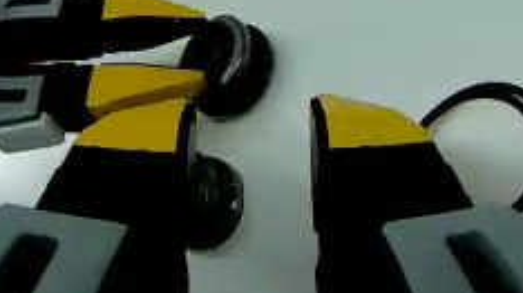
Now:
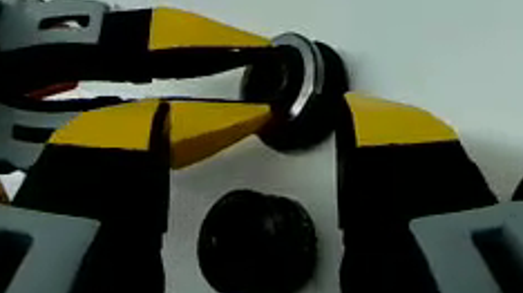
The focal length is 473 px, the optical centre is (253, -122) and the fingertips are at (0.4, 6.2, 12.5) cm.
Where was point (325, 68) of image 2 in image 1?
[252, 45]
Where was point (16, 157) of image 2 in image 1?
out of view
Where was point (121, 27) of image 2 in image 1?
[79, 3]
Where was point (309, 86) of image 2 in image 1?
[237, 59]
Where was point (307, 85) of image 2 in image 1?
[235, 58]
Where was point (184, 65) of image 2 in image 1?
[134, 40]
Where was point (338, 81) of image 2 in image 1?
[264, 58]
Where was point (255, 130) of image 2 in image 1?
[191, 96]
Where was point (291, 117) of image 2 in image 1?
[221, 85]
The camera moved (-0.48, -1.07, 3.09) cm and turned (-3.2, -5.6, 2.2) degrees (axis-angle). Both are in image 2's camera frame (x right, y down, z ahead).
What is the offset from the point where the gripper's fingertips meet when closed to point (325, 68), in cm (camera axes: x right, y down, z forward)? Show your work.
Match in image 1: (252, 45)
Lens distortion: too large to triangulate
Depth ≈ 15.3 cm
Right of the camera ≈ 2.5 cm
Down from the camera ≈ 6.6 cm
Offset = (right, down, depth) - fingertips = (2.5, 6.6, 15.3) - (0.4, 6.2, 12.5) = (2.1, 0.4, 2.8) cm
Would closing now pinch that exact spot? no
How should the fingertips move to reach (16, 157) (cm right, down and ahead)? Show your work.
Match in image 1: out of view, so can't triangulate
Depth ≈ 13.5 cm
Right of the camera ≈ -8.6 cm
Down from the camera ≈ 10.2 cm
Offset = (right, down, depth) - fingertips = (-8.6, 10.2, 13.5) - (0.4, 6.2, 12.5) = (-9.0, 4.0, 1.0) cm
Would closing now pinch that exact spot? no
